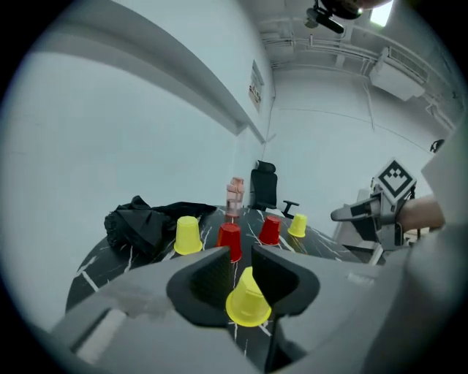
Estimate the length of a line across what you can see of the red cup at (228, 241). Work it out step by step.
Real size ≈ 5.4 cm
Opposite edges: (216, 243), (240, 241)
Size in pixels = √((240 − 216)² + (243 − 241)²) = 24 px
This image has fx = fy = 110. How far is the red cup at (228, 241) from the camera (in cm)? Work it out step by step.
Depth = focal length × real size / size in pixels = 110 × 5.4 / 24 = 24.8 cm
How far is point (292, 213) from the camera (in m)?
1.63
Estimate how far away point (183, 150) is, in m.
0.61
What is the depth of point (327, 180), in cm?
136.5
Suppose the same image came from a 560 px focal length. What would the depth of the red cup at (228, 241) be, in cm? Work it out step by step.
Depth = focal length × real size / size in pixels = 560 × 5.4 / 24 = 126.0 cm
